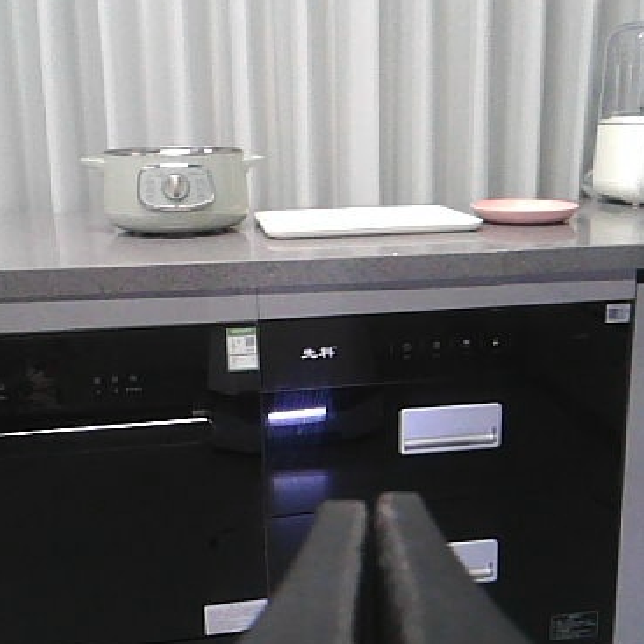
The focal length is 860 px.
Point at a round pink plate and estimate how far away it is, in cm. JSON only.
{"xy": [502, 211], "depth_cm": 152.6}
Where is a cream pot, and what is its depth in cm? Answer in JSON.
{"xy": [171, 188], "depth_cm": 137.8}
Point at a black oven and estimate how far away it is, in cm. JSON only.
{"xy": [46, 495], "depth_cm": 125.3}
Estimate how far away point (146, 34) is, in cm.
174.8
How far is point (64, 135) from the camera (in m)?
1.750
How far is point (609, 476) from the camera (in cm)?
142.7
